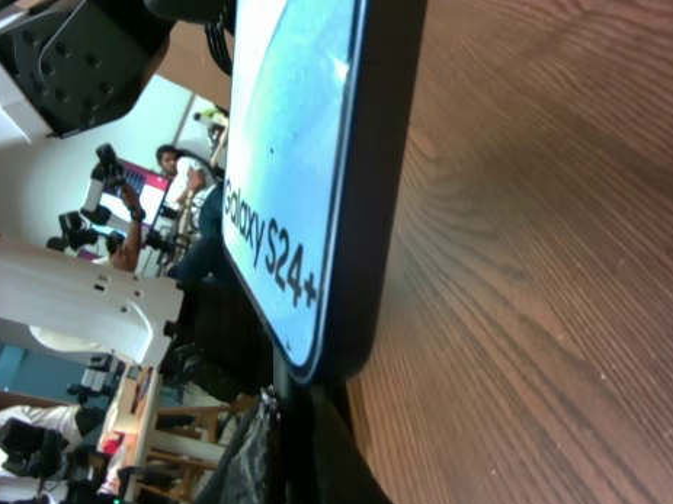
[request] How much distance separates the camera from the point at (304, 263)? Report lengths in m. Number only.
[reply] 0.060
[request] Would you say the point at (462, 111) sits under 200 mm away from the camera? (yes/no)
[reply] no
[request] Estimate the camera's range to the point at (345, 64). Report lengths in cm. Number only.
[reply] 5.1
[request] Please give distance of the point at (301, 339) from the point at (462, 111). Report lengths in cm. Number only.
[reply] 42.9
